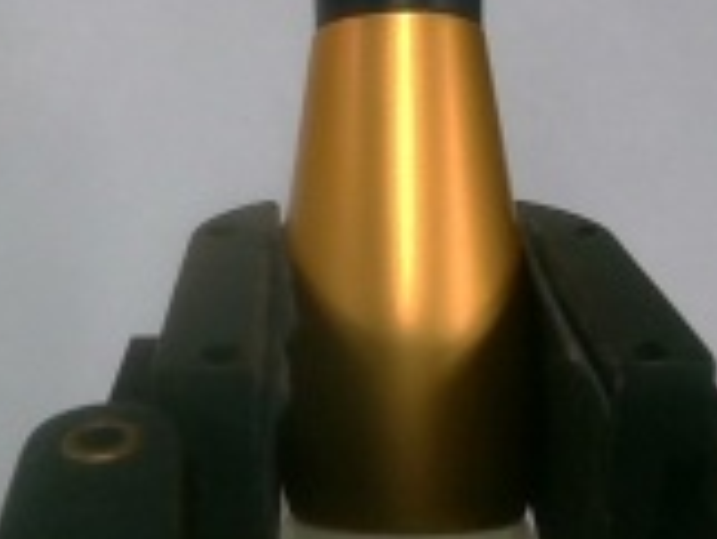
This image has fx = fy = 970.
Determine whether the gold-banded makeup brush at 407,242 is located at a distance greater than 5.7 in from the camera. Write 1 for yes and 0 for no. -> 0
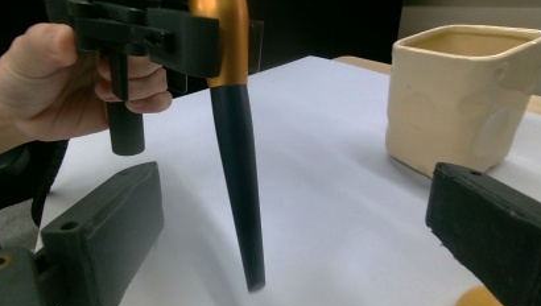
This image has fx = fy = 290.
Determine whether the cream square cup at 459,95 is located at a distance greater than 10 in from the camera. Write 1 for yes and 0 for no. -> 0
